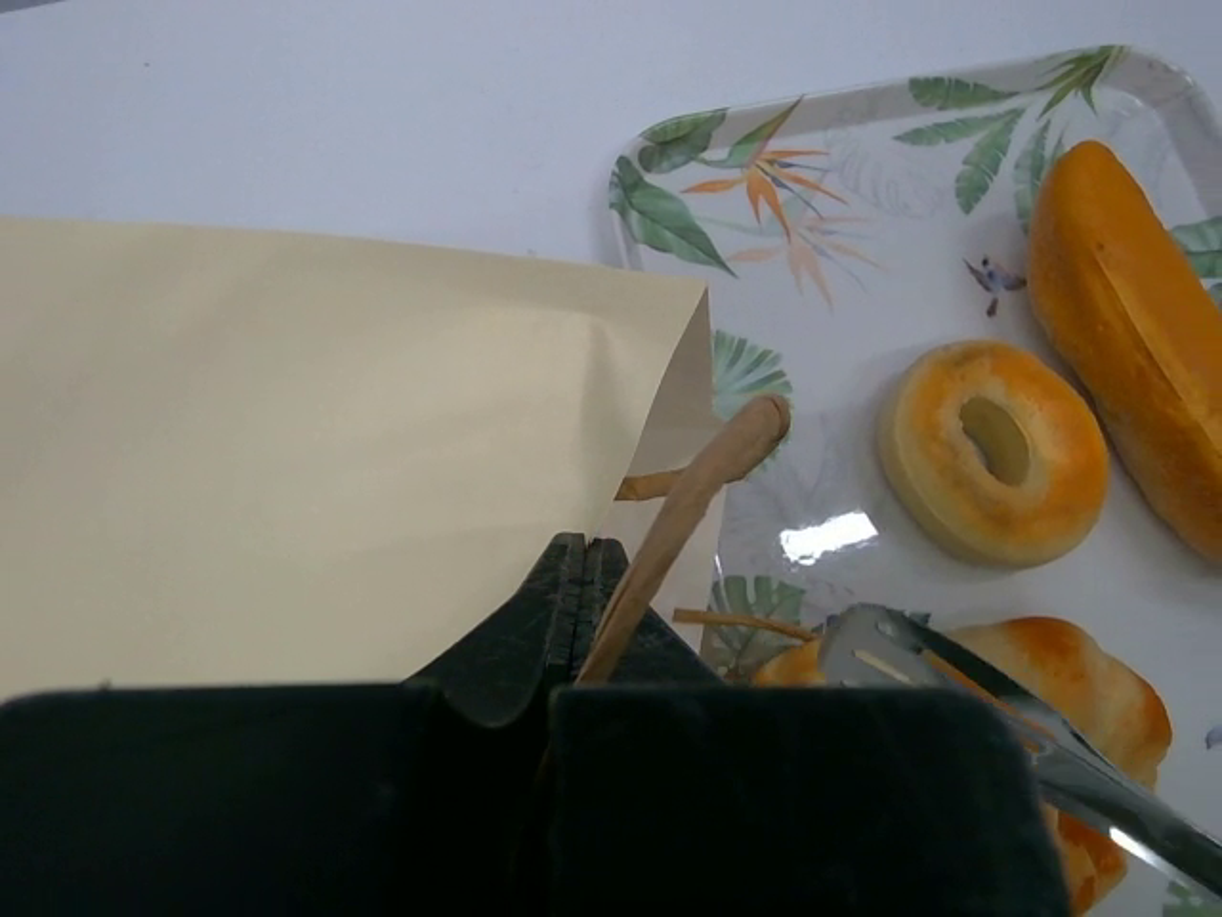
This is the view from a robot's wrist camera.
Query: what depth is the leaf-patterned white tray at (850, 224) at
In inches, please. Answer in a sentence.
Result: In camera coordinates, the leaf-patterned white tray at (850, 224) has a depth of 14.2 inches.
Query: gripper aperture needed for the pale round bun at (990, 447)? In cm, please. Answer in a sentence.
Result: The pale round bun at (990, 447) measures 9.3 centimetres across.
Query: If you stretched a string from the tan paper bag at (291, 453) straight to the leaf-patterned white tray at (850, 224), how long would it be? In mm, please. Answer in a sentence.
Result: The 3D distance between the tan paper bag at (291, 453) and the leaf-patterned white tray at (850, 224) comes to 273 millimetres.
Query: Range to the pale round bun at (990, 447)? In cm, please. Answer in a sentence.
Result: Along the camera's viewing axis, the pale round bun at (990, 447) is 30.8 centimetres out.
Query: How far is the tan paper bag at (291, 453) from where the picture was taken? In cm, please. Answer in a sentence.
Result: From where the picture was taken, the tan paper bag at (291, 453) is about 25.5 centimetres away.
